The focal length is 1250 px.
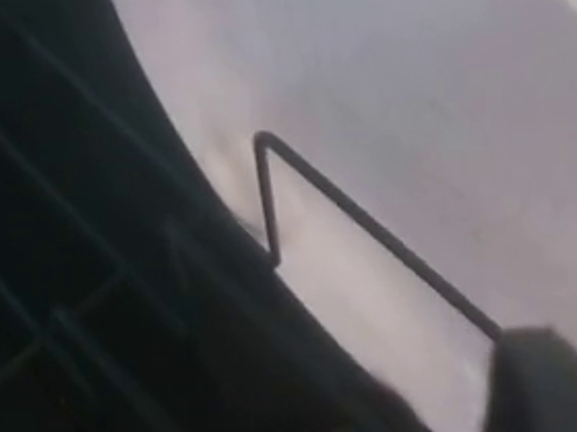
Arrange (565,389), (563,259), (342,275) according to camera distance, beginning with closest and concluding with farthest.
(565,389) < (563,259) < (342,275)

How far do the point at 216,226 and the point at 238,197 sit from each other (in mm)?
15

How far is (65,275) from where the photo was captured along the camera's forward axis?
356 millimetres

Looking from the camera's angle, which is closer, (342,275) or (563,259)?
(563,259)

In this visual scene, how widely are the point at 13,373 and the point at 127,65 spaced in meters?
0.102

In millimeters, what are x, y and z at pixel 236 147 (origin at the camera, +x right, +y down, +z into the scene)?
(-14, -18, 337)

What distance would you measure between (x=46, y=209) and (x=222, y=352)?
70mm

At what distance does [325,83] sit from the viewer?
0.295m

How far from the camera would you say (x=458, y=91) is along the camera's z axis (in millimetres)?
253

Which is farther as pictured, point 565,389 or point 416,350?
point 416,350

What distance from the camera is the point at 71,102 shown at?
0.380m

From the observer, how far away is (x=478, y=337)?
0.317m

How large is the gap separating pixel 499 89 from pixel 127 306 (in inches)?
5.85

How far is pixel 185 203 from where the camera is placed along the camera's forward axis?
36.0 cm

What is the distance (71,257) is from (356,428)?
9.5 cm

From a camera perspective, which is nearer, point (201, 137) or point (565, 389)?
point (565, 389)

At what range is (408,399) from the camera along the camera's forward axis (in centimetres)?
33.1

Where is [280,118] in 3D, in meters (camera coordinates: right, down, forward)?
(-0.002, -0.025, 0.321)

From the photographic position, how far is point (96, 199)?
14.36 inches

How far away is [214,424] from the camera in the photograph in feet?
1.101

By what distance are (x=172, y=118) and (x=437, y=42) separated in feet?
0.363

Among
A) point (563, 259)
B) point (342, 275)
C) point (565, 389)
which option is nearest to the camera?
point (565, 389)

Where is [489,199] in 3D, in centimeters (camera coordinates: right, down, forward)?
(4.2, -0.4, 27.2)
